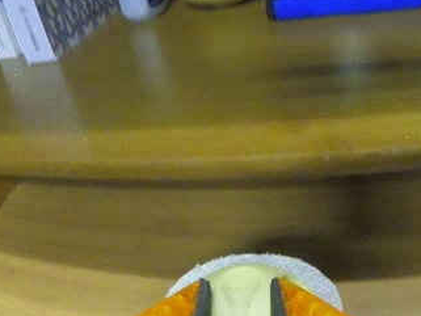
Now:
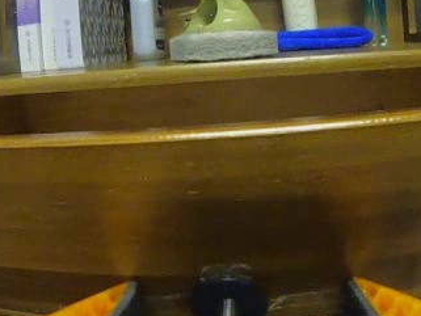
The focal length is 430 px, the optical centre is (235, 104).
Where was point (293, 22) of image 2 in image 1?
out of view
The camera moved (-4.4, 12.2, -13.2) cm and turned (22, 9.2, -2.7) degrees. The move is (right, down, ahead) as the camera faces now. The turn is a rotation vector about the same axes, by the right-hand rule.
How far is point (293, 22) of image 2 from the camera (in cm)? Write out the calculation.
Same point in image 1: out of view, so can't triangulate
Depth ≈ 54.8 cm
